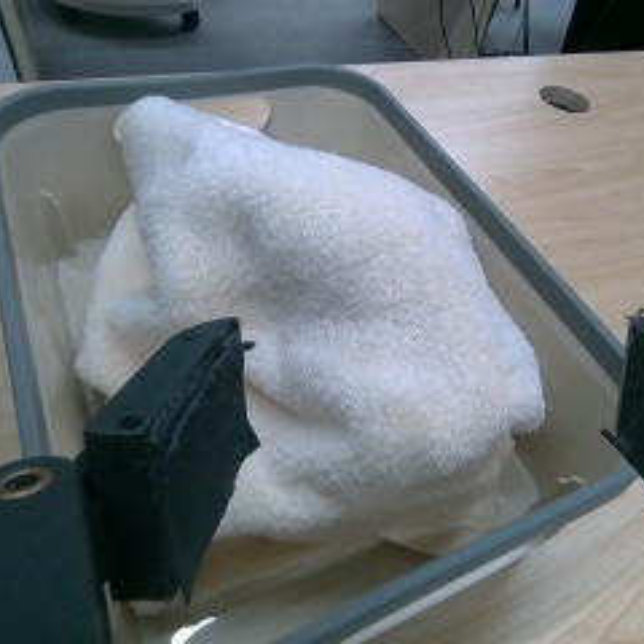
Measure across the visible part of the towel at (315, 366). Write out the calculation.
Physical size ≈ 12.7 cm
Edges: (287, 541), (349, 159)
Size in the image = √((349 - 287)² + (541 - 159)²) = 387 px
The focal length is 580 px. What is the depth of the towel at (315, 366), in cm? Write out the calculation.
Distance = focal length × physical size / size in the image = 580 × 12.7 / 387 = 19.0 cm
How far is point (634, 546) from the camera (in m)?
0.262
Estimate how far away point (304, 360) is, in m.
0.178
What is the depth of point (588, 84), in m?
0.580
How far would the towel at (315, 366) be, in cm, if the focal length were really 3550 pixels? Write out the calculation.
Distance = focal length × physical size / size in the image = 3550 × 12.7 / 387 = 116.5 cm
